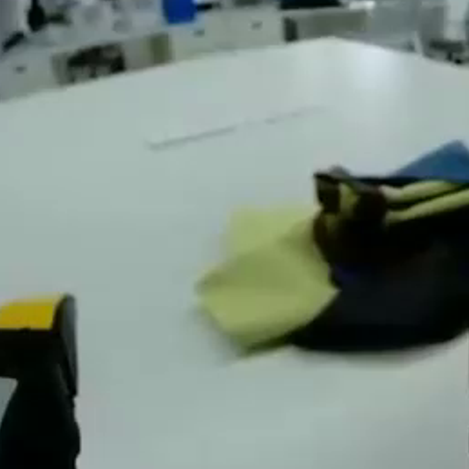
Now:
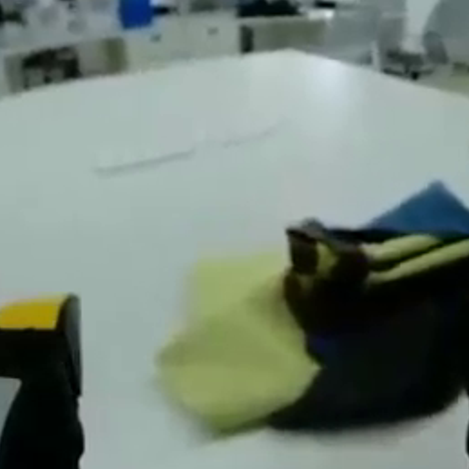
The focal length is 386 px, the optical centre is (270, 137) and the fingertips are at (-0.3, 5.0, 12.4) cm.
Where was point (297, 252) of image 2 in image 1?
[323, 193]
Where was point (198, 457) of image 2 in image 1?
[225, 373]
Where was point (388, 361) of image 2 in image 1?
[402, 289]
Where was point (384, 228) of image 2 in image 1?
[405, 176]
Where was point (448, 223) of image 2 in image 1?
[463, 172]
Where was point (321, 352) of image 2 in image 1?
[342, 279]
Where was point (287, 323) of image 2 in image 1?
[315, 258]
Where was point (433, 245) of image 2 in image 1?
[449, 190]
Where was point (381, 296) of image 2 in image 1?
[398, 232]
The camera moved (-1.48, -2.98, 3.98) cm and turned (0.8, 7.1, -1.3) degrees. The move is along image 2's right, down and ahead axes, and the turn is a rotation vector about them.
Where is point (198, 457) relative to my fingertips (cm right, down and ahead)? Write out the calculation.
Same point in image 1: (225, 373)
Lens distortion: too large to triangulate
Estimated depth ≈ 14.9 cm
Right of the camera ≈ -3.8 cm
Down from the camera ≈ 17.0 cm
Offset = (right, down, depth) - fingertips = (-3.8, 17.0, 14.9) - (-0.3, 5.0, 12.4) = (-3.5, 12.0, 2.5) cm
If I closed now, would that point be between the fingertips? no
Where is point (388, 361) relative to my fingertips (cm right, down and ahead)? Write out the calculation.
Same point in image 1: (402, 289)
Lens distortion: too large to triangulate
Estimated depth ≈ 19.5 cm
Right of the camera ≈ 7.1 cm
Down from the camera ≈ 13.4 cm
Offset = (right, down, depth) - fingertips = (7.1, 13.4, 19.5) - (-0.3, 5.0, 12.4) = (7.4, 8.4, 7.1) cm
If I closed now, would that point be between the fingertips? no
